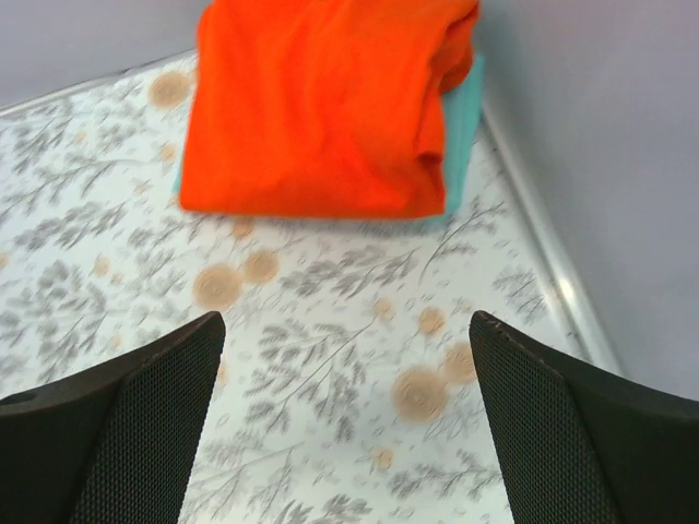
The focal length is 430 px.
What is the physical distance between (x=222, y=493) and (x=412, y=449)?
0.14 m

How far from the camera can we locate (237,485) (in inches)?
12.35

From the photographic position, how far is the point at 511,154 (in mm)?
358

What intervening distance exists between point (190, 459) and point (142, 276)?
28.0 cm

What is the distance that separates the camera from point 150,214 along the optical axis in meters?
0.38

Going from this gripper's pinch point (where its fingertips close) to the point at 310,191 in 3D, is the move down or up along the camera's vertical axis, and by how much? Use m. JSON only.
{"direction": "up", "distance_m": 0.072}

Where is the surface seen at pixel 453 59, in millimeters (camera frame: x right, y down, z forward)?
(74, -147, 303)

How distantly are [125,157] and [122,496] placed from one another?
0.38 metres

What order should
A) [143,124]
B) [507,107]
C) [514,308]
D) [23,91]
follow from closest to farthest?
1. [514,308]
2. [507,107]
3. [143,124]
4. [23,91]

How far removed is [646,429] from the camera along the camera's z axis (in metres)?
0.06

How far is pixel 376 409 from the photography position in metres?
0.32

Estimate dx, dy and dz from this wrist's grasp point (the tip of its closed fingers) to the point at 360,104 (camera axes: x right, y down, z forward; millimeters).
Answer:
(9, -126, 134)

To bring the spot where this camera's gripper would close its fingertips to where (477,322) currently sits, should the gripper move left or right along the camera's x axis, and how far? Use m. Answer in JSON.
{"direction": "right", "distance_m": 0.044}

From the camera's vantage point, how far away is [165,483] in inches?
4.06

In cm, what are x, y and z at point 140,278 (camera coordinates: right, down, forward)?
(-17.7, 1.0, 36.1)

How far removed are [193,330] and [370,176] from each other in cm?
20.0

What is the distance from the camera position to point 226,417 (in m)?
0.33

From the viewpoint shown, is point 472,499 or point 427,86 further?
point 472,499

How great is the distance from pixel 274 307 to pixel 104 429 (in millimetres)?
266

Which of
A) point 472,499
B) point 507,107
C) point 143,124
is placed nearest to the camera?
point 472,499

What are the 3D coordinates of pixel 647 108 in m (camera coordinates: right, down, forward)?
(0.155, -0.083, 0.221)

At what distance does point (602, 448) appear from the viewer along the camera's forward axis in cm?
7.1

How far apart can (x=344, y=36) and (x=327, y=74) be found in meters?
0.03

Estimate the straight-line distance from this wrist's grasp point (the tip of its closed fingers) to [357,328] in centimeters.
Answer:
18.5

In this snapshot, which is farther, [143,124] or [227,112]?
[143,124]

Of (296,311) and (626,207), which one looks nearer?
(626,207)

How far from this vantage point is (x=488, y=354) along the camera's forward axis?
0.425 feet
